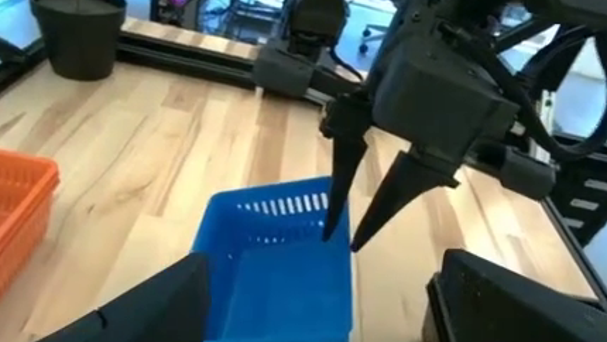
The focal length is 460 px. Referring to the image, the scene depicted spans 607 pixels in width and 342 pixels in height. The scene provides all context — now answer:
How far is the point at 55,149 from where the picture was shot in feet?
1.610

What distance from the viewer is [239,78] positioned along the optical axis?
0.716 metres

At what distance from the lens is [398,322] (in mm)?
409

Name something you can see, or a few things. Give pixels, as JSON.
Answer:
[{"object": "blue baskets", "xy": [273, 286]}]

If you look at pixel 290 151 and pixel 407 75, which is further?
pixel 290 151

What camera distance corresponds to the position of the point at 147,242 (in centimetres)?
41.3

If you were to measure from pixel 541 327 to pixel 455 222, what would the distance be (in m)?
0.511

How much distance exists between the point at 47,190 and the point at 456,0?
1.054ft

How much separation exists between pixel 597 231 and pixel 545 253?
0.372 metres

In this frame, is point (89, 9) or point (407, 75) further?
point (89, 9)

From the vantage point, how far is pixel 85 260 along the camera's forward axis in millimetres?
380

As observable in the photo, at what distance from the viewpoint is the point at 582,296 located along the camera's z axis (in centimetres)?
50.2

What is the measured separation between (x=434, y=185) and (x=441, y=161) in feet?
0.071

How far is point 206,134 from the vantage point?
588 mm

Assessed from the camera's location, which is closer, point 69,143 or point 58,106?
point 69,143

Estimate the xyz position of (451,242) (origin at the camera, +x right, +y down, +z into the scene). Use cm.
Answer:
(16.7, 8.2, 52.5)

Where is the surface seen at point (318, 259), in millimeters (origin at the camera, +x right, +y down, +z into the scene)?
(11, 67, 345)

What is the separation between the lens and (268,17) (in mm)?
3223
